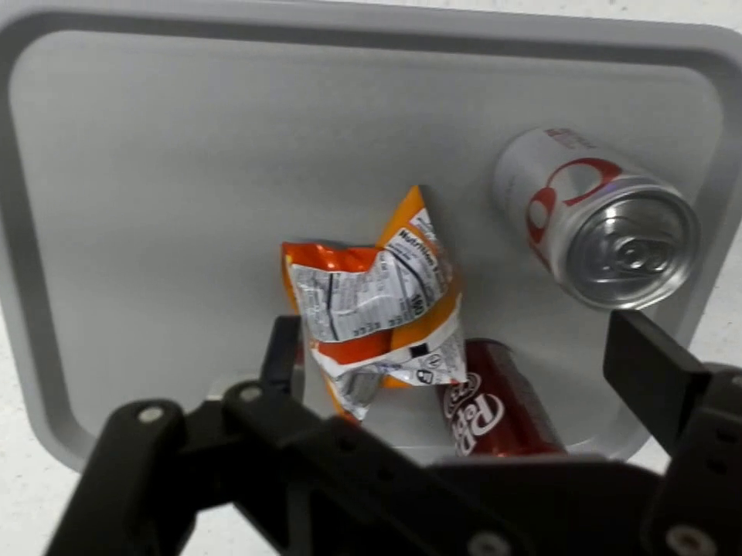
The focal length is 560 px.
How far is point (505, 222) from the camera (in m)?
0.329
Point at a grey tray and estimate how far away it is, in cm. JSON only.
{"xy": [191, 132], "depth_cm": 29.4}
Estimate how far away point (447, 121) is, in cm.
30.0
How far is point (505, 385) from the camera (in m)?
0.319
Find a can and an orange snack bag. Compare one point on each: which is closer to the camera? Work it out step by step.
Can: pixel (603, 218), depth ≈ 21.5 cm
Orange snack bag: pixel (372, 294), depth ≈ 27.8 cm
Depths: 21.5 < 27.8
Closer: can
